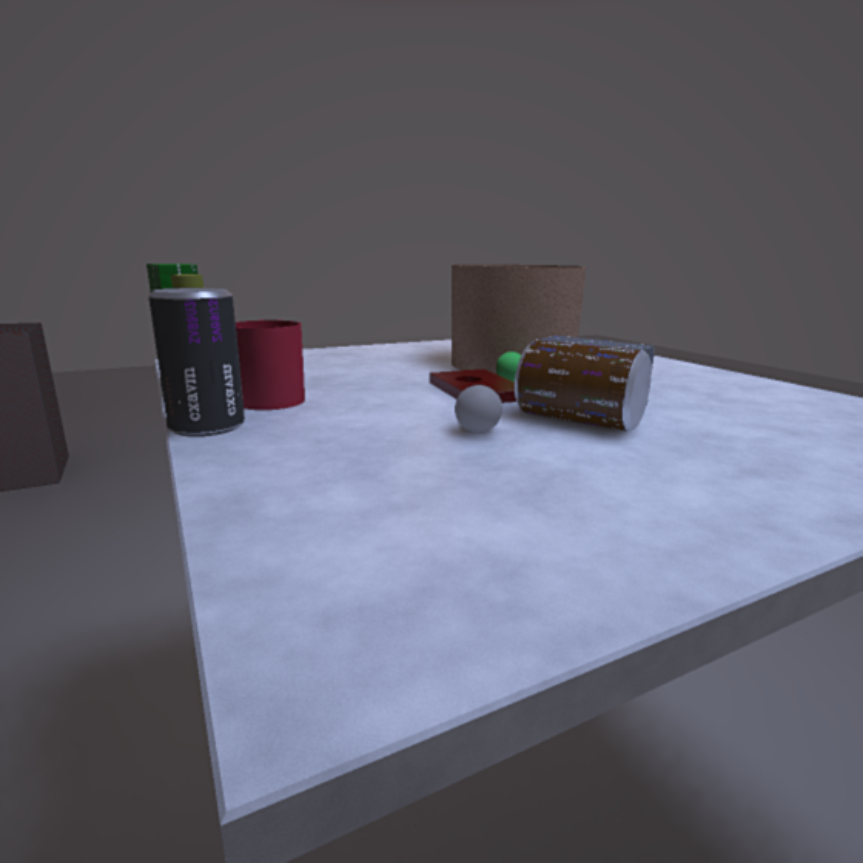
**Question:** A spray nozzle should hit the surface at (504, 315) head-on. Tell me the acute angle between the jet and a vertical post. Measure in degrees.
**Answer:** 89

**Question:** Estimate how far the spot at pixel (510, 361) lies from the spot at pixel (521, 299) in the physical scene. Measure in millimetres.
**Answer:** 83

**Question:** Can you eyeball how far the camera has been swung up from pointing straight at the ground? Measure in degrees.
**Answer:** 72

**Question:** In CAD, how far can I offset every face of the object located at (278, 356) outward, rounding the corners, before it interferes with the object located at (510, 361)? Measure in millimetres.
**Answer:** 239

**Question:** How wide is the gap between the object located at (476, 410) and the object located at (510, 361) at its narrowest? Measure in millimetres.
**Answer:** 175

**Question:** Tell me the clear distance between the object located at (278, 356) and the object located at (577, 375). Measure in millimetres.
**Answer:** 223

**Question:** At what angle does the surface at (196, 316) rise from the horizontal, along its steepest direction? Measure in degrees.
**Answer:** 90

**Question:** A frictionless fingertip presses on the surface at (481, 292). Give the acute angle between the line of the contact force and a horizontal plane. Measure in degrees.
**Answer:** 1

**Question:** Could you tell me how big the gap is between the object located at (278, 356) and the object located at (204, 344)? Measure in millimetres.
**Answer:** 28

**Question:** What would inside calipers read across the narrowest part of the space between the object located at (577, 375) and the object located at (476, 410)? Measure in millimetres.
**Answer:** 34

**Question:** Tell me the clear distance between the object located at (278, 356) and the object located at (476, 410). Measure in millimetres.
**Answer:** 180

